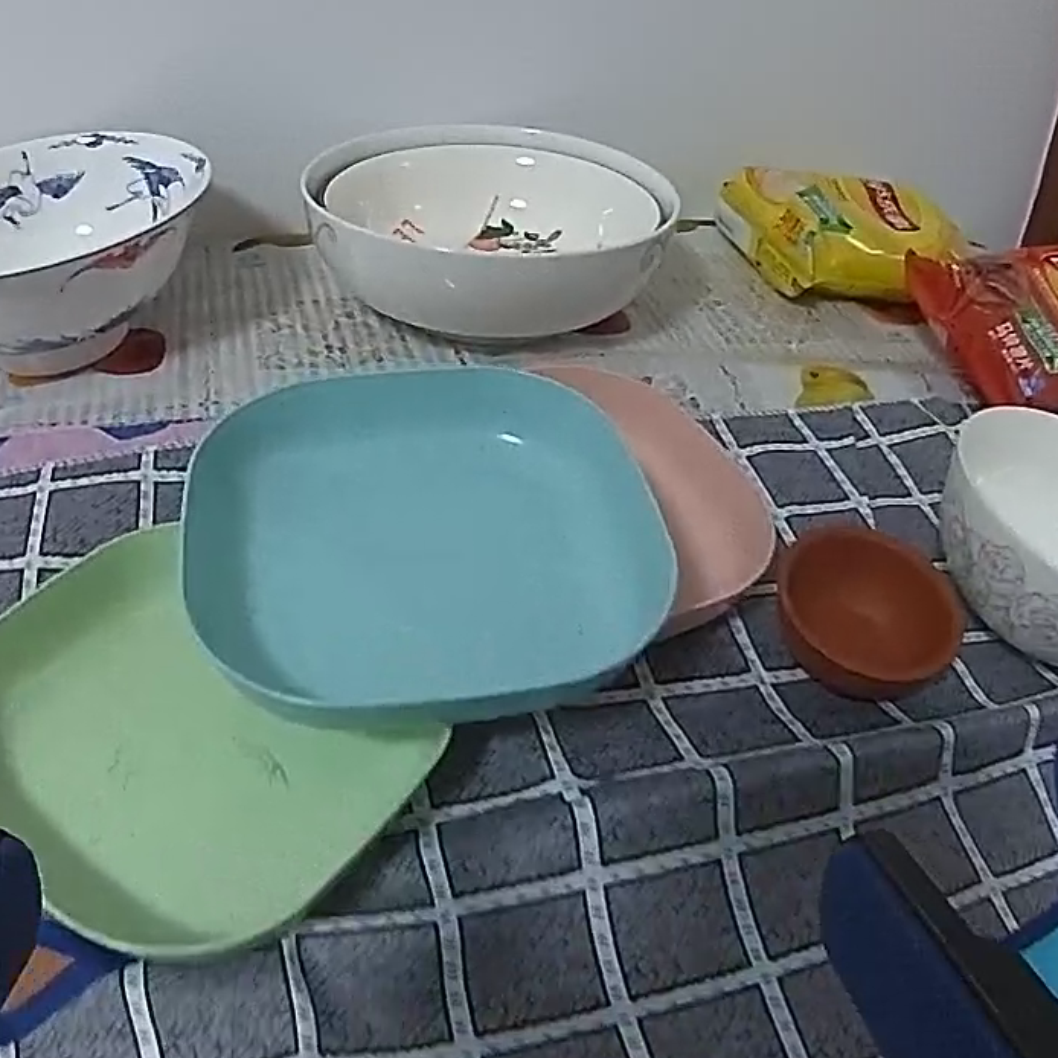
Which direction, right or left, would a robot push the white bowl @ (x=70, y=284) to get it to the pink plate @ (x=715, y=511)? Format: JSON
Answer:
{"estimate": "right"}
Identify the direction, left or right, in which the green plate @ (x=182, y=814) must move to be horizontally centred in the picture. Format: JSON
Answer:
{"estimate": "right"}
The white bowl @ (x=70, y=284) is fixed in place; which horizontal direction should the teal plate @ (x=452, y=546) be shifted to reach it? Format: JSON
Answer:
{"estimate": "left"}
Tell me whether the white bowl @ (x=70, y=284) needs to go down or up in the image to reach the teal plate @ (x=452, y=546). Format: JSON
Answer:
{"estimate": "down"}
The teal plate @ (x=452, y=546) remains still. In the picture, must the green plate @ (x=182, y=814) travel down or up to get to it? Format: JSON
Answer:
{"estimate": "up"}
Is the width of the teal plate @ (x=452, y=546) smaller than 70 mm? Format: JSON
Answer:
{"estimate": false}
The white bowl @ (x=70, y=284) stays where it is. Does the pink plate @ (x=715, y=511) need to move up or down in the image to get there? Format: JSON
Answer:
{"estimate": "up"}
